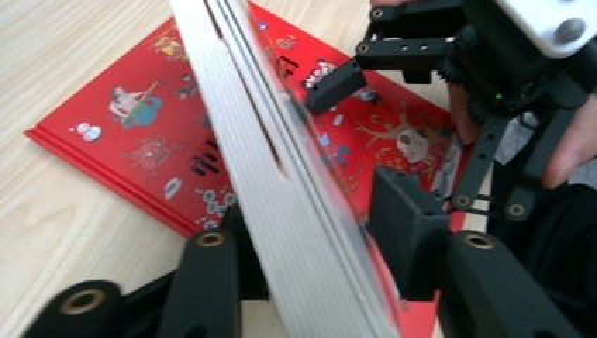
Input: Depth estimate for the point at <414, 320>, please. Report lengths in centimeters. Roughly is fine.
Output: 16 centimeters
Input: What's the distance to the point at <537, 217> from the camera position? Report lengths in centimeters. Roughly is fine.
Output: 29 centimeters
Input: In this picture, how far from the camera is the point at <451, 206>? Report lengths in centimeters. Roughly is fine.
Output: 15 centimeters
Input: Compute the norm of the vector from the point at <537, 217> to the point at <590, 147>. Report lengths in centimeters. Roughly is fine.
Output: 19 centimeters
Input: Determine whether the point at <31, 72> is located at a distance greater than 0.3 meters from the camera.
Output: No
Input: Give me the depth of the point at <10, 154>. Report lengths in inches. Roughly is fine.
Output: 7 inches
